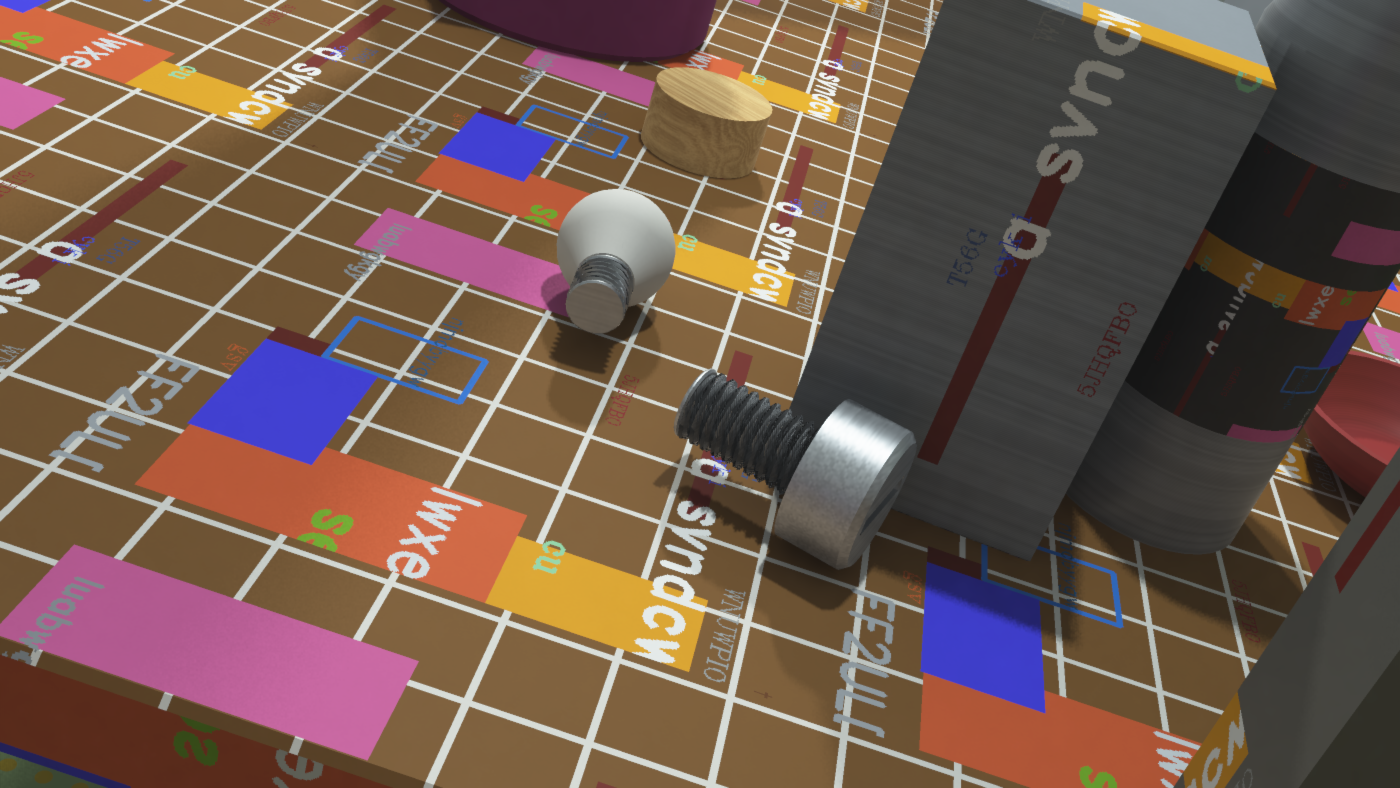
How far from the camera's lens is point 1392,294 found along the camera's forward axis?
629 mm

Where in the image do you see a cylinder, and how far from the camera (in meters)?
(705, 122), 0.517 meters

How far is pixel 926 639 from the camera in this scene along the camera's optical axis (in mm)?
340

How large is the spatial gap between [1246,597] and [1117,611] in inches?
1.88

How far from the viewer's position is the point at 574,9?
57.8cm

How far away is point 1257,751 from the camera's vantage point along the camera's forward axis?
0.268m

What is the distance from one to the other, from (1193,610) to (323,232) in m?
0.265

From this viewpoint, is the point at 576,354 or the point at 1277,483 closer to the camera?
the point at 576,354

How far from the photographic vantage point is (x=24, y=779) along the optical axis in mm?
1012

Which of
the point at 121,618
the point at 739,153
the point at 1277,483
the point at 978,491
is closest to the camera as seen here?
the point at 121,618

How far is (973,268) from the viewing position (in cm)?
34.3

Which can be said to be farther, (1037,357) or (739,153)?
(739,153)

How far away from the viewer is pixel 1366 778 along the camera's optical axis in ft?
0.796

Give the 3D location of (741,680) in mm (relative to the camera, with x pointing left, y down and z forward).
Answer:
(-9, 62, 311)

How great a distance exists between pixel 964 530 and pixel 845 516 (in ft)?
0.196

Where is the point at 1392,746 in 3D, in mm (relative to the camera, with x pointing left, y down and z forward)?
(-115, 59, 239)

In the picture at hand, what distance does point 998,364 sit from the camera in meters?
0.353

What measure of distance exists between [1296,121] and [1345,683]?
15.6 cm

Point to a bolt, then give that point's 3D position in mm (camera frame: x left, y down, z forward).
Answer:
(815,465), at (-27, 17, 333)
